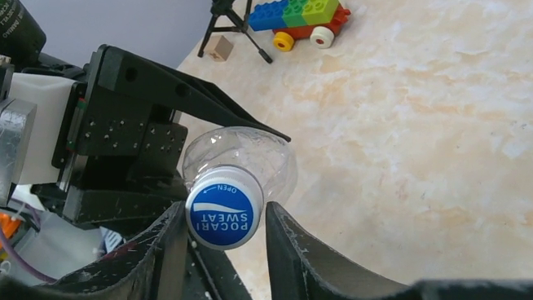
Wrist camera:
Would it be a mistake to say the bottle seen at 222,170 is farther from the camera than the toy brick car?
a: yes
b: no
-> a: yes
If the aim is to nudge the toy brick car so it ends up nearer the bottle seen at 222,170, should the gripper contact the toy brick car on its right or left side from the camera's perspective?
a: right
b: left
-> a: right
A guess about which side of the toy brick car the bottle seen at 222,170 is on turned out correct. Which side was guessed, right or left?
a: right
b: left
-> b: left
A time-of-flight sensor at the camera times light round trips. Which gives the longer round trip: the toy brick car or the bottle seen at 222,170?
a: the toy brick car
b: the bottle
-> a: the toy brick car
